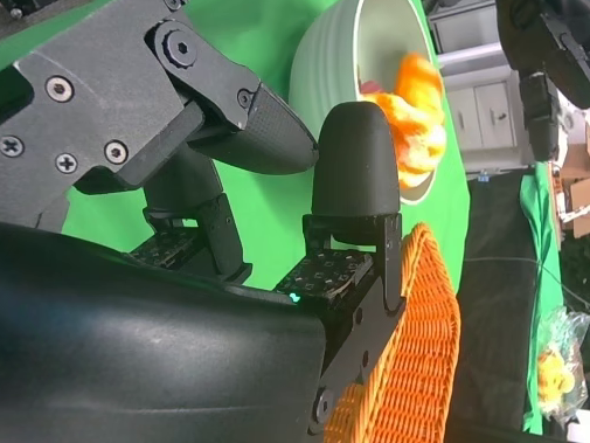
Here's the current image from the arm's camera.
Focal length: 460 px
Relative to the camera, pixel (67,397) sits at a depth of 63 millimeters.
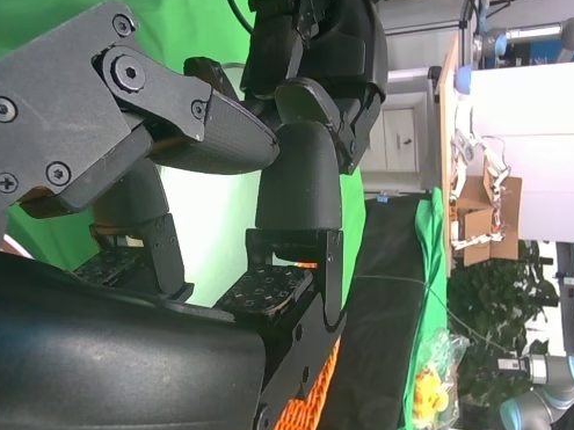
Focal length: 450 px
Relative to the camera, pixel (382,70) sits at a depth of 276 millimeters.
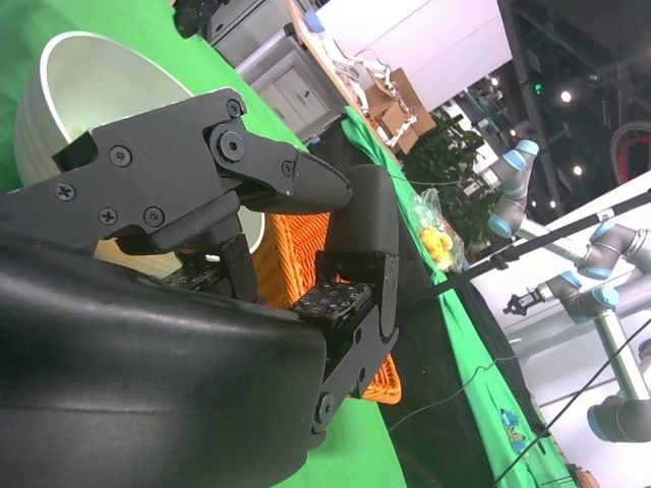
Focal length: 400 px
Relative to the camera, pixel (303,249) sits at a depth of 575 millimeters.
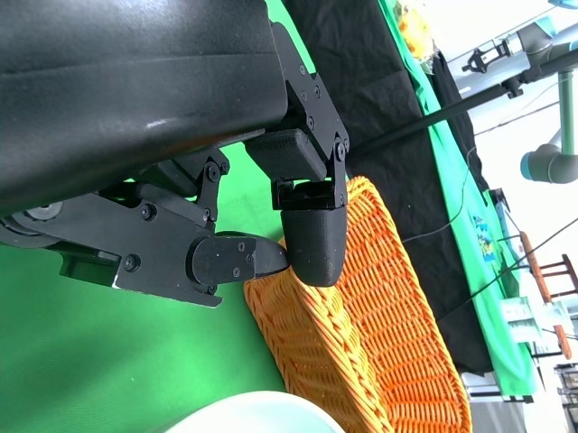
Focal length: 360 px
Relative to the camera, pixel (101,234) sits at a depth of 68 millimeters.
